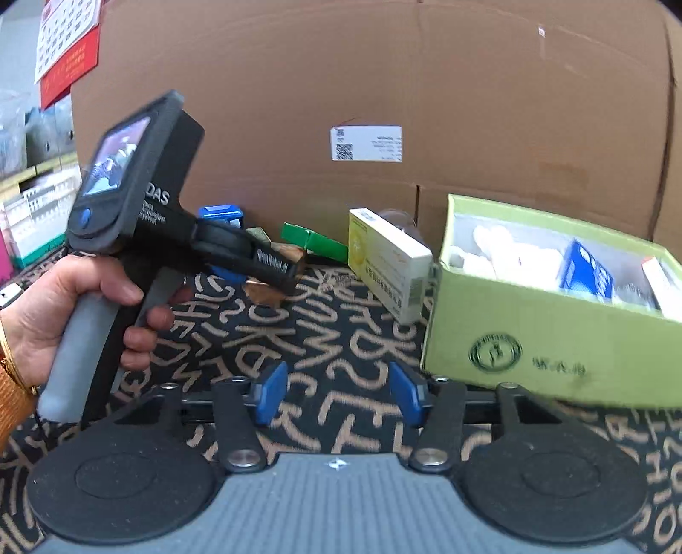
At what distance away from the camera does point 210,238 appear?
158mm

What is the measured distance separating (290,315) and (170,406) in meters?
0.198

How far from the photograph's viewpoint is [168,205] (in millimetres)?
140

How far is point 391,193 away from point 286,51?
202mm

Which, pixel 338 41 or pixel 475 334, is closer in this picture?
pixel 475 334

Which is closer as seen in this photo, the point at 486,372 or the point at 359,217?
the point at 486,372

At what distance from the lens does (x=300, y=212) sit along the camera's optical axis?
37.2cm

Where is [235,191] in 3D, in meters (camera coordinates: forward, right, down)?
(0.384, -0.129, -0.128)

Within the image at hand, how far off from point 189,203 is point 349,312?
299mm

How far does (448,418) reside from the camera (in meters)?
0.071

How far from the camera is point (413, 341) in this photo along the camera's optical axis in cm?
24.4

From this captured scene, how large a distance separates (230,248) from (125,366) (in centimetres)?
8.9

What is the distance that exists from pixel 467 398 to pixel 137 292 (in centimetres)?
14.9

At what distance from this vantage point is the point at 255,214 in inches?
15.45

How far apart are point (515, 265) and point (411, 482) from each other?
226mm

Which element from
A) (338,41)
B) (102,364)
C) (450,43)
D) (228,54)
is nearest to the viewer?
(102,364)

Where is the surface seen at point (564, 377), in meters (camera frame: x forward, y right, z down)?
(0.149, 0.136, 0.051)

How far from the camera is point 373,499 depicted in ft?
0.151

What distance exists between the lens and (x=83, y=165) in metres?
0.457

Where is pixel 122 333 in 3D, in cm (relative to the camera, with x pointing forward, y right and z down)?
(14.0, -11.2, 2.3)

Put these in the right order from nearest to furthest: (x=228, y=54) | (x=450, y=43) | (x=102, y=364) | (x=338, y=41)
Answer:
(x=102, y=364), (x=450, y=43), (x=338, y=41), (x=228, y=54)

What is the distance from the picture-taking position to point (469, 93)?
248mm

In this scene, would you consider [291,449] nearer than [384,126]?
Yes
